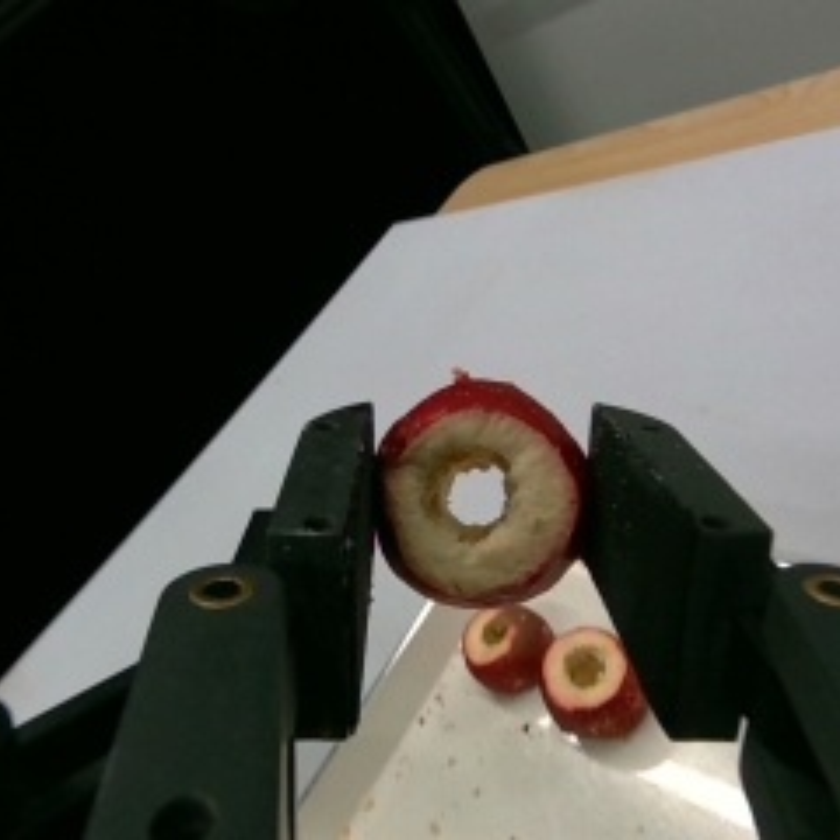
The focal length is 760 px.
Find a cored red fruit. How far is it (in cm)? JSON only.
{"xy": [474, 565], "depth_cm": 8.7}
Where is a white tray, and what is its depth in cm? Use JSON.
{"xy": [460, 764], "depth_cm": 24.0}
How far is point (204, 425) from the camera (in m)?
1.435
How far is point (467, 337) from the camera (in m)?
0.442
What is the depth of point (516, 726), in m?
0.237
